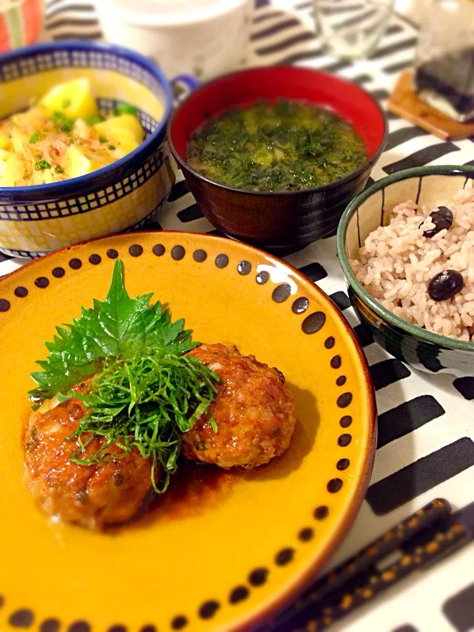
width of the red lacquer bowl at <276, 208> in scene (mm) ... 104
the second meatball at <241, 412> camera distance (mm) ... 334
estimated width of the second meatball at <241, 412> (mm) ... 46
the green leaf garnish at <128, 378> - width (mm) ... 74
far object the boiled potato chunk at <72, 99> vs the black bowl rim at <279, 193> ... boiled potato chunk
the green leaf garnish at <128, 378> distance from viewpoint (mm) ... 343
